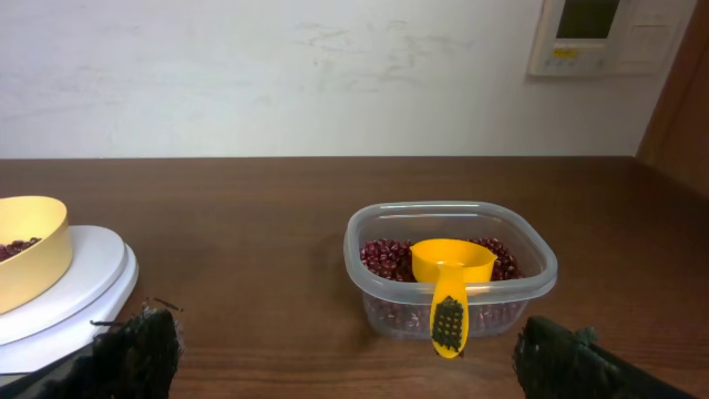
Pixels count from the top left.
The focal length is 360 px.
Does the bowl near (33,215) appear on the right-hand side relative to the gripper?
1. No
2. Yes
1. No
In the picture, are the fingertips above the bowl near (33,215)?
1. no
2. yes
1. no
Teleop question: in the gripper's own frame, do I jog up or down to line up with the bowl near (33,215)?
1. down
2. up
1. down
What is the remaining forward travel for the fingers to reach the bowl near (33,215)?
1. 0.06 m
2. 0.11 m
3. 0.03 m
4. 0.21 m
4. 0.21 m
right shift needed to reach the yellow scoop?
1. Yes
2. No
1. Yes
